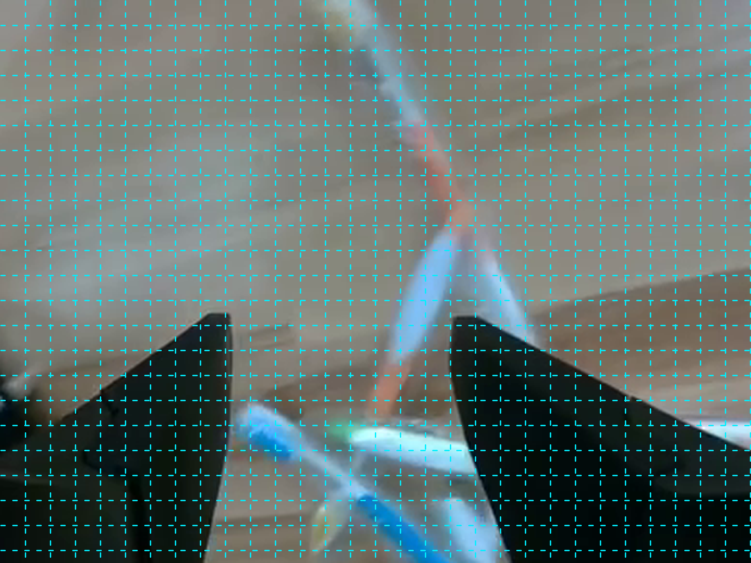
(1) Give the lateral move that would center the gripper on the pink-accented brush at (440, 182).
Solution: right 5.0 cm
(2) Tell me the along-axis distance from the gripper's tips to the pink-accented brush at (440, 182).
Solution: approx. 14.0 cm
